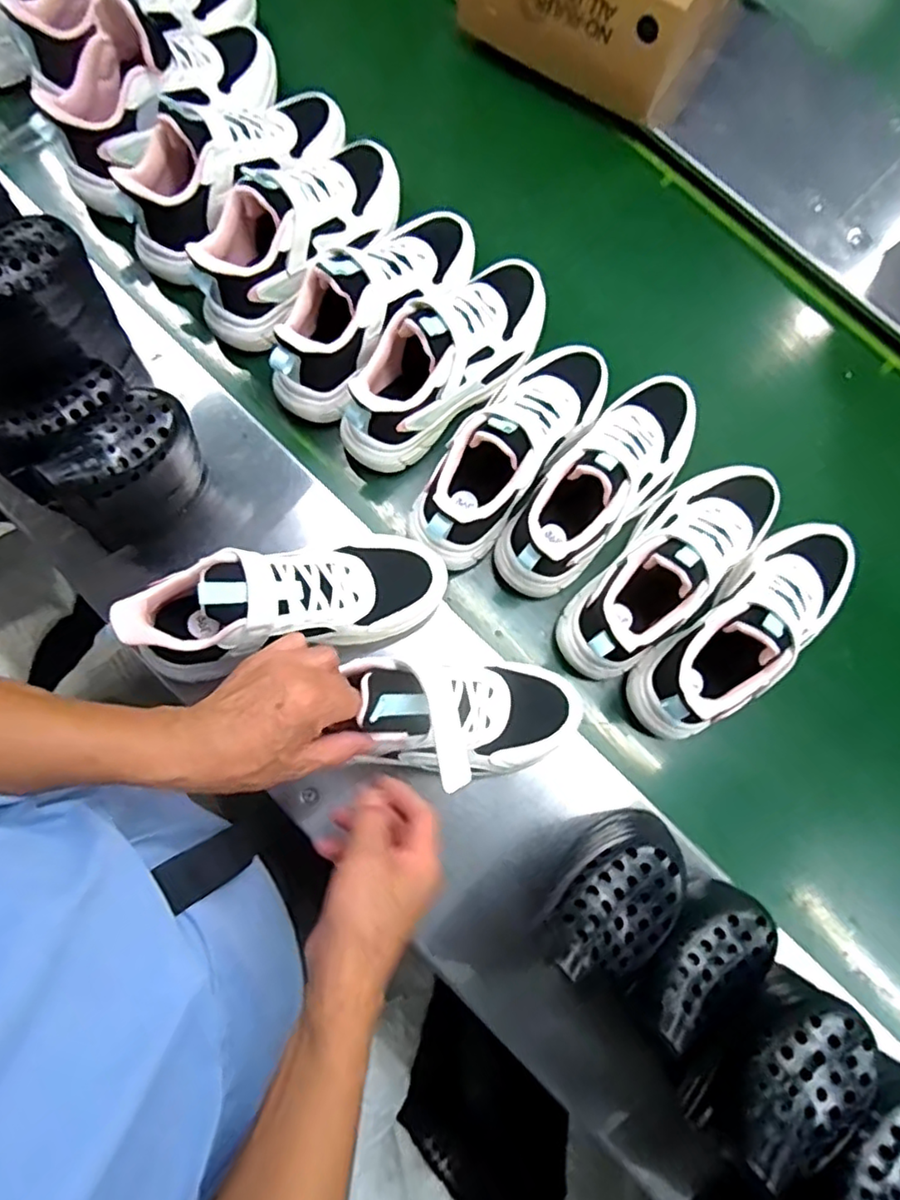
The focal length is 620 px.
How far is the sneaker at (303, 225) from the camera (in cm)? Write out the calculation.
Edge pixels: (205, 323), (385, 147)
True span across the line of sight ≈ 25.7 cm
Span in the image = sqrt((385 - 205)^2 + (323 - 147)^2) = 252 px
Distance from the camera = focal length * true span / span in the image = 620 * 25.7 / 252 = 63.2 cm
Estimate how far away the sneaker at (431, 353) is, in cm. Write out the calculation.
Edge pixels: (343, 447), (539, 272)
True span across the line of sight ≈ 25.6 cm
Span in the image = sqrt((539 - 343)^2 + (447 - 272)^2) = 263 px
Distance from the camera = focal length * true span / span in the image = 620 * 25.6 / 263 = 60.3 cm
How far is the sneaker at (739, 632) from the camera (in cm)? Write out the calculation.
Edge pixels: (646, 733), (849, 535)
True span across the line of sight ≈ 25.7 cm
Span in the image = sqrt((849 - 646)^2 + (733 - 535)^2) = 284 px
Distance from the camera = focal length * true span / span in the image = 620 * 25.7 / 284 = 56.1 cm
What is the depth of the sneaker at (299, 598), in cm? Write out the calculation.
Edge pixels: (116, 637), (446, 566)
True span across the line of sight ≈ 28.9 cm
Span in the image = sqrt((446 - 116)^2 + (637 - 566)^2) = 338 px
Distance from the camera = focal length * true span / span in the image = 620 * 28.9 / 338 = 53.0 cm
